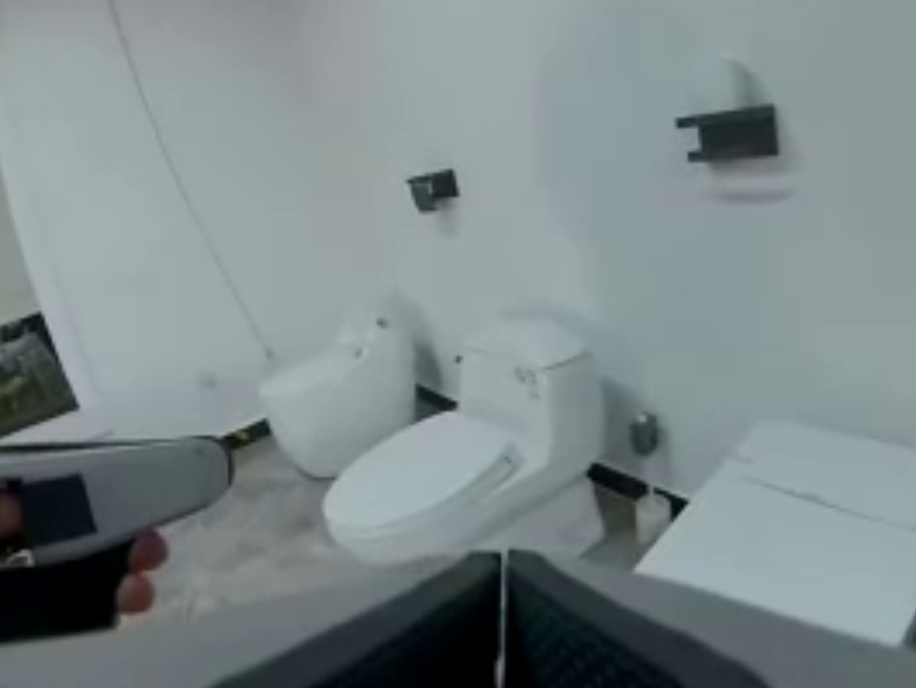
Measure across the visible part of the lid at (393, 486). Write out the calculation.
Physical size: about 46.4 cm
Edge pixels: (326, 520), (502, 432)
Size in pixels = sqrt((502 - 326)^2 + (520 - 432)^2) = 197 px
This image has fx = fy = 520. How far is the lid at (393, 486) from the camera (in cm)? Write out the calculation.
Depth = focal length * physical size / size in pixels = 520 * 46.4 / 197 = 122.5 cm
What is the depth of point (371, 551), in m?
1.070
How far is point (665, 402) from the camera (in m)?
1.353
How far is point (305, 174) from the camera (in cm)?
264.1
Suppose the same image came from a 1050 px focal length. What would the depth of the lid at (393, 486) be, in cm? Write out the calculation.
Depth = focal length * physical size / size in pixels = 1050 * 46.4 / 197 = 247.3 cm
